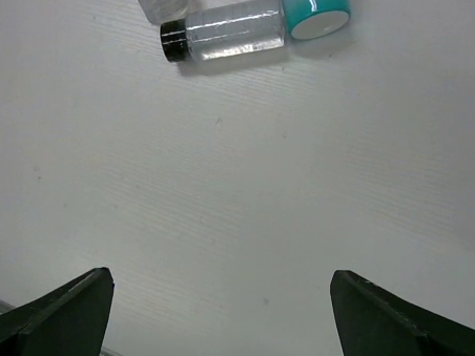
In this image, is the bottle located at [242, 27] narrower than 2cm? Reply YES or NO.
NO
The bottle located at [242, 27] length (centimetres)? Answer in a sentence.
It's about 8.9cm long.
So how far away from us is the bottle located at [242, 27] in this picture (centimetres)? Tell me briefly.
29.0cm.
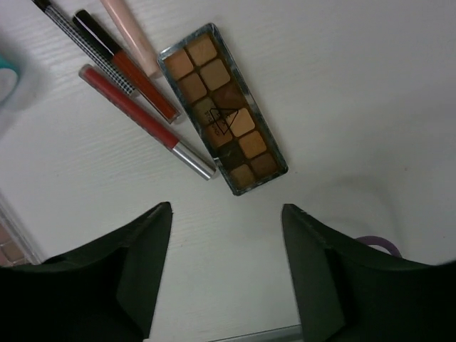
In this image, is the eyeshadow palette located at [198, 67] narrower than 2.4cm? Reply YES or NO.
NO
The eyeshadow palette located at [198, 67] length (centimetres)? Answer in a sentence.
It's about 12.8cm long.
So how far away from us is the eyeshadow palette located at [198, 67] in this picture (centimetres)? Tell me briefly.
21.2cm.
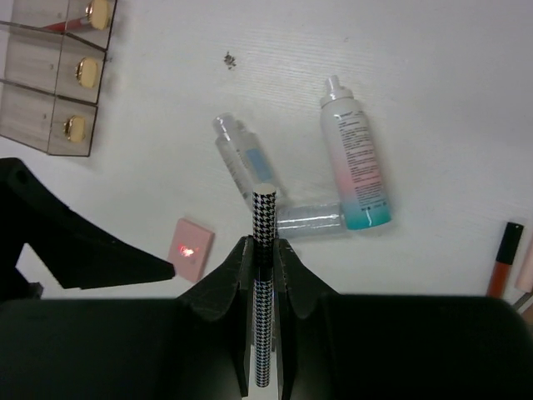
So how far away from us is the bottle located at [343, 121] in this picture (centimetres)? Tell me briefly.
31.3cm.
